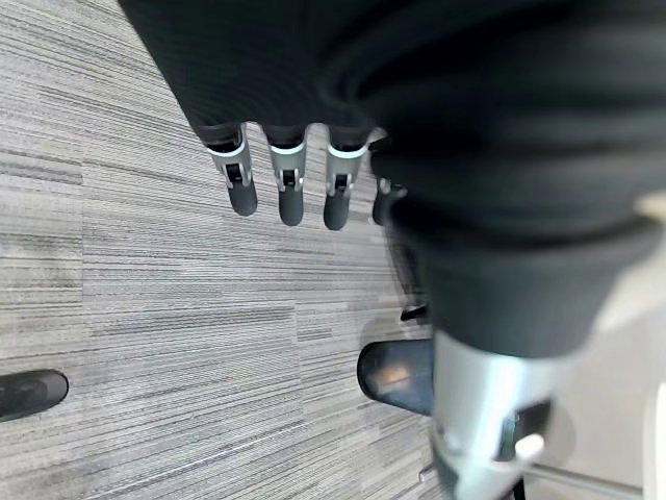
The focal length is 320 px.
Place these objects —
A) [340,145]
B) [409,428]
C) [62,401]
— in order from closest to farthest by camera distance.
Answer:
[340,145], [62,401], [409,428]

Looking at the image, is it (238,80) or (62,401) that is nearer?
(238,80)

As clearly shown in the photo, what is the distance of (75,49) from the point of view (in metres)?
0.529

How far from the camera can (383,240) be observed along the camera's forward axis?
38.28 inches

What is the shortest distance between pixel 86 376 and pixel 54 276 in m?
0.156

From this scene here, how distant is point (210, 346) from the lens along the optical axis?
2.010 ft

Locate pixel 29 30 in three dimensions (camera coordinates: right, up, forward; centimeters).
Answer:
(-47.9, 36.8, 49.2)

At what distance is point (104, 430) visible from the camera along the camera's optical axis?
49.5 cm

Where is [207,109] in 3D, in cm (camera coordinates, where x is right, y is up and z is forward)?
(-3.5, 4.3, 8.8)

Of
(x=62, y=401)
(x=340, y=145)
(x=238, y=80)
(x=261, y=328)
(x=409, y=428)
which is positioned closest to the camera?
(x=238, y=80)

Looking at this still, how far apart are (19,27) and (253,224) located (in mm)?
463

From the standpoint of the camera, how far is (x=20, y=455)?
0.431m

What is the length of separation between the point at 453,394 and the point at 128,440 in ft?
2.013

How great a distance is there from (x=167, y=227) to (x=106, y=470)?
392 millimetres

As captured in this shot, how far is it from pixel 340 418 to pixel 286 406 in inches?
6.20

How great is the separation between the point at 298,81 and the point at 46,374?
23.33 inches

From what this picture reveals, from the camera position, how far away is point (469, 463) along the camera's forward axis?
0.083 m

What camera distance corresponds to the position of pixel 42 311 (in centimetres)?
46.6

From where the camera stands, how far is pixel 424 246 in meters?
0.068

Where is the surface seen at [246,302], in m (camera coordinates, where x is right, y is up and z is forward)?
(-0.192, -0.070, 0.669)

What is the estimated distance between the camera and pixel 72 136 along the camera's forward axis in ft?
1.687

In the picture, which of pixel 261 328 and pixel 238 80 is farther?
pixel 261 328
